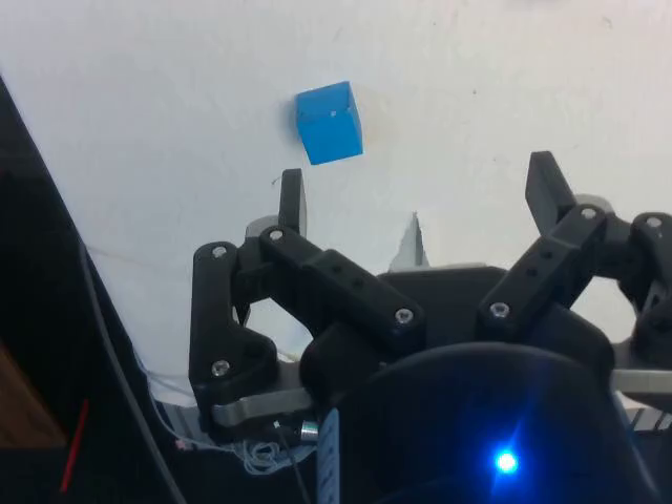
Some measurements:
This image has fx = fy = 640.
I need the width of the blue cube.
roughly 5 centimetres

